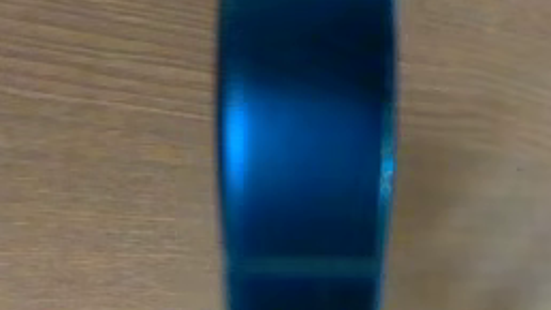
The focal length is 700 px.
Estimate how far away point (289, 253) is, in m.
0.052
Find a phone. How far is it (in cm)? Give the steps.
Position in the image: (308, 125)
Edge pixels: (218, 173), (391, 173)
Size in pixels = 391 - 218 = 173 px
Actual size ≈ 1.3 cm
Distance = focal length × actual size / size in pixels = 700 × 1.3 / 173 = 5.3 cm
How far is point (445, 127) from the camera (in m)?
0.407
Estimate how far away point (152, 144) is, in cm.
35.1
